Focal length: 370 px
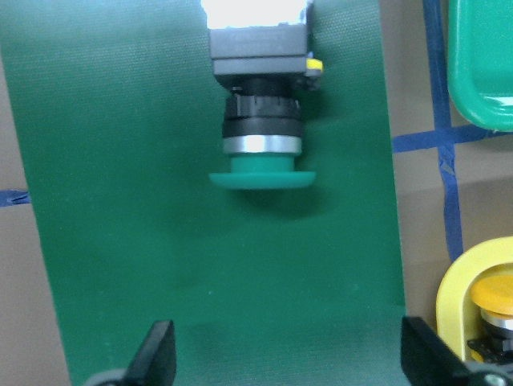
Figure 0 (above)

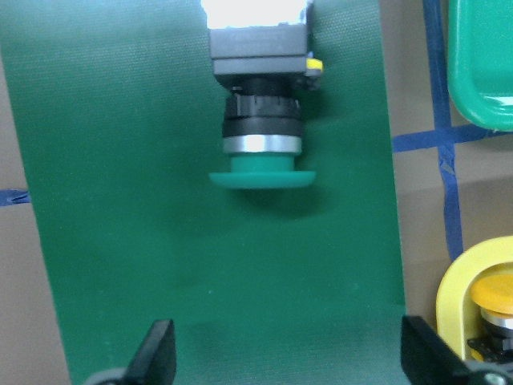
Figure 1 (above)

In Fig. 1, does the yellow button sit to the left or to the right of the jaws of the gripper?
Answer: Right.
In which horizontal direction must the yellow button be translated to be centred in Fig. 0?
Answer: Left.
